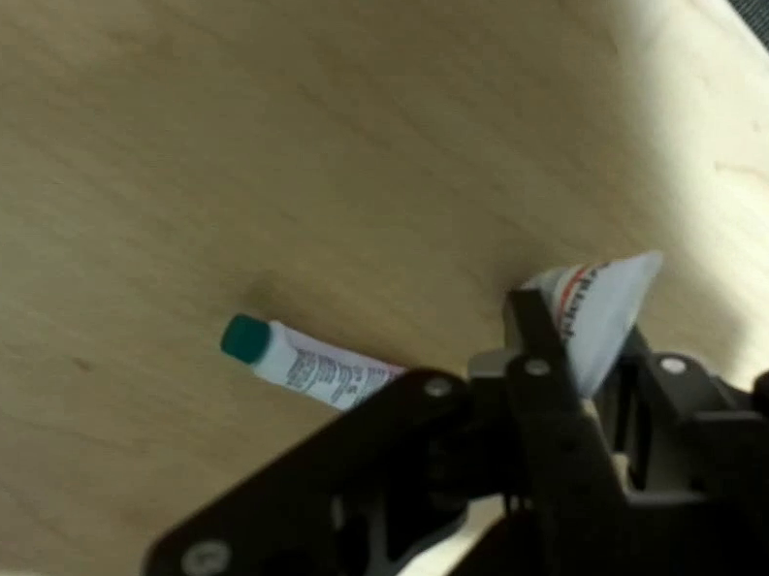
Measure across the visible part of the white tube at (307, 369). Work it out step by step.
Real span ≈ 1.5 cm
Endpoints: (299, 391), (318, 340)
Apparent span = √((318 - 299)² + (391 - 340)²) = 54 px
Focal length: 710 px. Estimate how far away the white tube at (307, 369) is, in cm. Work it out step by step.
Distance from the camera = focal length · real span / apparent span = 710 · 1.5 / 54 = 19.7 cm
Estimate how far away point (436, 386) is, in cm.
12.0
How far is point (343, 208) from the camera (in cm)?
18.8
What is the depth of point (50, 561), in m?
0.234
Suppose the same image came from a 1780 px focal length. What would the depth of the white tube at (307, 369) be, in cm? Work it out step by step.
Distance from the camera = focal length · real span / apparent span = 1780 · 1.5 / 54 = 49.4 cm
